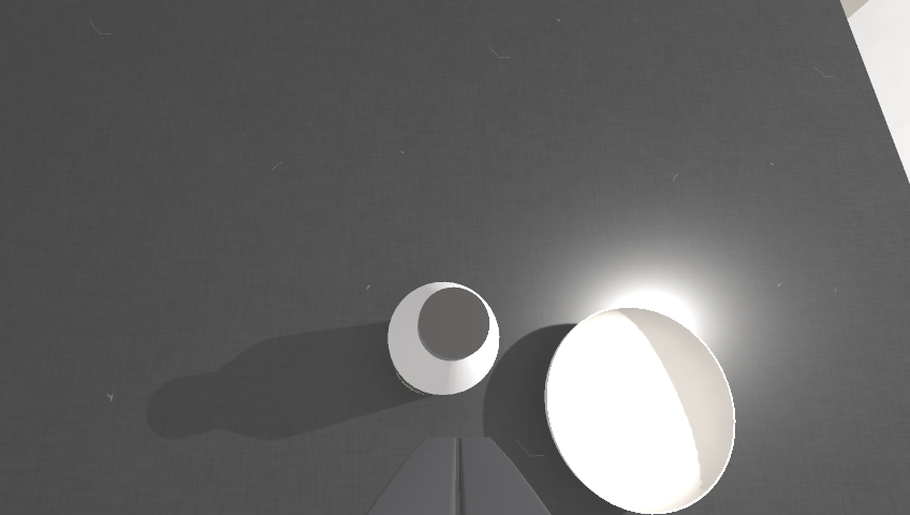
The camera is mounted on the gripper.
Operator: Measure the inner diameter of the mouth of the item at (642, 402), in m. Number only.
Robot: 0.128
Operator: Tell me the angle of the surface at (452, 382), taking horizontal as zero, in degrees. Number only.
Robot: 62
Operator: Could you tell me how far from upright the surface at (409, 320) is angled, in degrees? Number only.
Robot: 28
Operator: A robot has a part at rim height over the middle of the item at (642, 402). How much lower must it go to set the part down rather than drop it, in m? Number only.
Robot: 0.041
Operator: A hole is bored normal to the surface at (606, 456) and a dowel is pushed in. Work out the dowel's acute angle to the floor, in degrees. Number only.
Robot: 59
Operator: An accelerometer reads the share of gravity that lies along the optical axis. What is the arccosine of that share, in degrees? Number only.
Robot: 19
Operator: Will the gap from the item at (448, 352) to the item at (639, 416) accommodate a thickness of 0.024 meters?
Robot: yep
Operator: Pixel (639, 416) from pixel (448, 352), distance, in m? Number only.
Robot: 0.219
